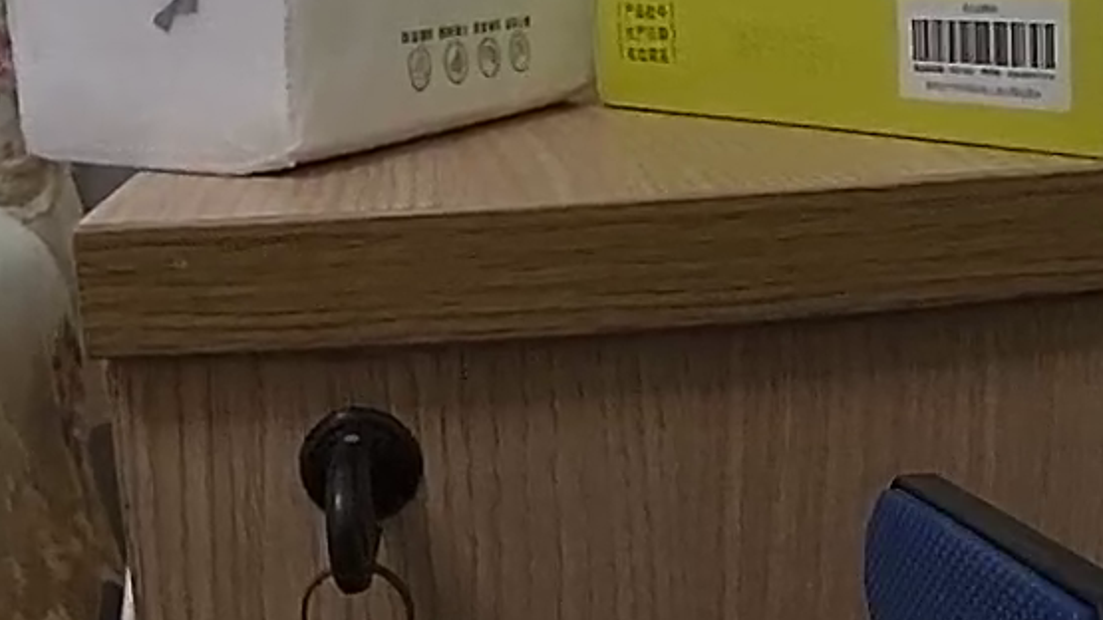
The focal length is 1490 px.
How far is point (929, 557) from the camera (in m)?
0.124
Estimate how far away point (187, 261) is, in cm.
26.5
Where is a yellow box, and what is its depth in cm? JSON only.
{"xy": [1036, 50], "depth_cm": 27.4}
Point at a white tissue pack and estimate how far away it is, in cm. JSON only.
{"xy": [207, 32], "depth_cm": 31.1}
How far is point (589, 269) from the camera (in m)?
0.264
